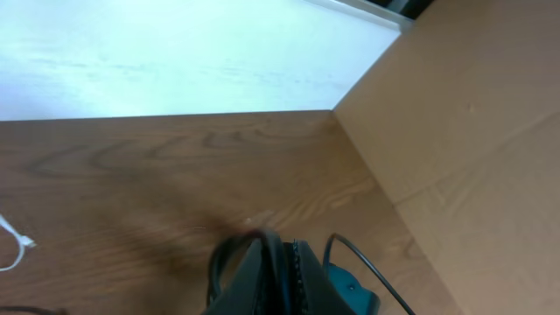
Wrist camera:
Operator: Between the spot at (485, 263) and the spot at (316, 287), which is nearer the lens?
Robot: The spot at (316, 287).
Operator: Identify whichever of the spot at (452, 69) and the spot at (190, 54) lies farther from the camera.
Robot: The spot at (452, 69).
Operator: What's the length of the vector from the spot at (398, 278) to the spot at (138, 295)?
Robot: 63.8 centimetres.
